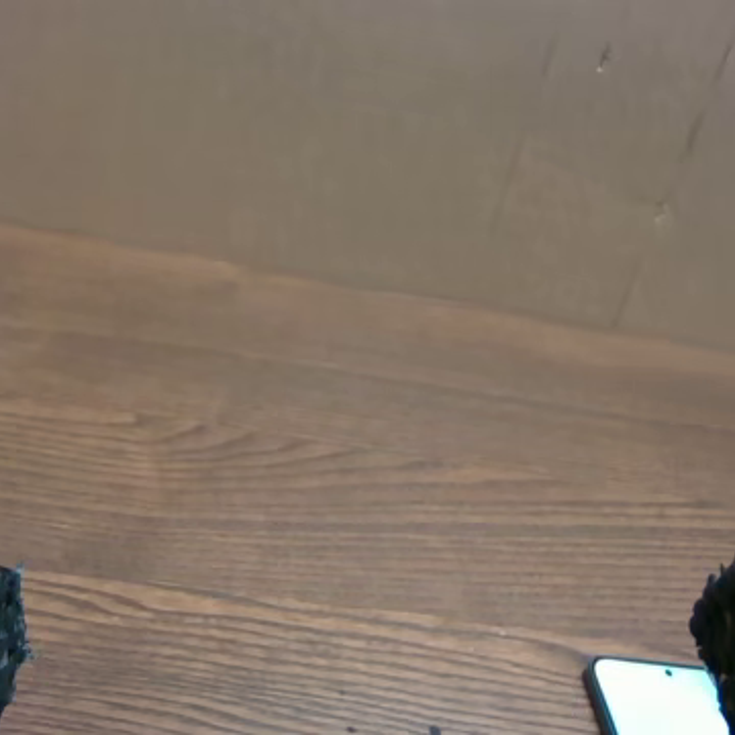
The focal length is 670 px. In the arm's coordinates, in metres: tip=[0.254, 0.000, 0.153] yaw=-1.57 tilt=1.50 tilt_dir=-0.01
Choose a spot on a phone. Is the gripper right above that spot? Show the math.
Phone: at (654, 697)
Going straight down, the gripper lands: below the image
Offset right in the image ≈ 0.171 m
Offset up in the image ≈ 0.110 m
Image right, in the arm's axes = (cos(yaw), sin(yaw)) = (cos(-1.57), sin(-1.57)) = (0.001, -1.000)
Image up, in the arm's axes = (-sin(yaw), cos(yaw)) = (1.000, 0.001)
Move = offset right × image right + offset up × image up = 0.171 × (0.001, -1.000) + 0.110 × (1.000, 0.001) = (0.110, -0.171) m
Target = tip + move = (0.254, 0.000) + (0.110, -0.171) = (0.364, -0.171) m
Distance to move = √(0.110² + (-0.171)²) = 0.203 m
Lined up (within 0.02 m)? 0.203 ≥ 0.02, so no
